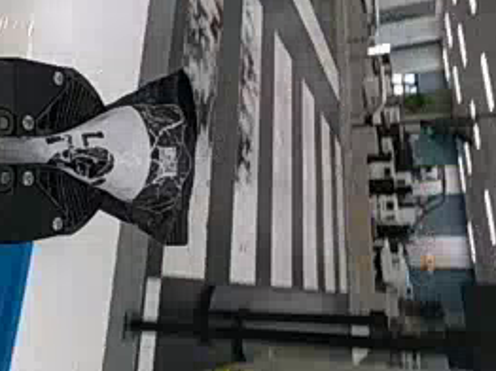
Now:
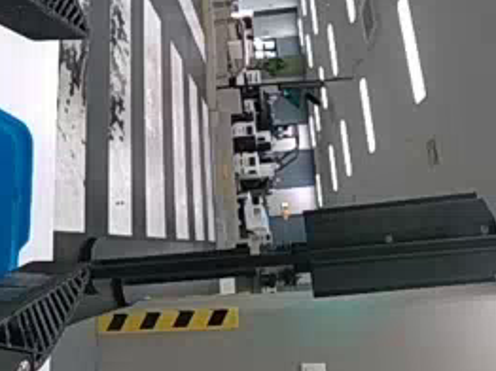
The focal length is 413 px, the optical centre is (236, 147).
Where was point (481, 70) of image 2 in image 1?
out of view
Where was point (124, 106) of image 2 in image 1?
[251, 147]
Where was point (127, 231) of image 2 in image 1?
[250, 280]
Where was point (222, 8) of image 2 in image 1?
[357, 44]
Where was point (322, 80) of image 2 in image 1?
[474, 116]
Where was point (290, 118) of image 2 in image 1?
[435, 159]
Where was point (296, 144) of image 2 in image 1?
[442, 188]
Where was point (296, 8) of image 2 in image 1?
[440, 40]
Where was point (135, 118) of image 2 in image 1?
[262, 159]
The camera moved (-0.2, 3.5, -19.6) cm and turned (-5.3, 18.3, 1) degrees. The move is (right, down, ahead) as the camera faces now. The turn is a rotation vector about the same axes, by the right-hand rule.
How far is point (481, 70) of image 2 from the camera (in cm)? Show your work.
In image 1: out of view, so can't triangulate
Depth ≈ 313.9 cm
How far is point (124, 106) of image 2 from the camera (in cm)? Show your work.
In image 1: (251, 147)
Lens distortion: small
Corrected for the turn = (251, 147) rotated by (5.3, -18.3, -1) degrees = (115, 108)
Disparity in x = 115 − 124 = -9 px, too small to triangulate
Depth ≈ 304.3 cm
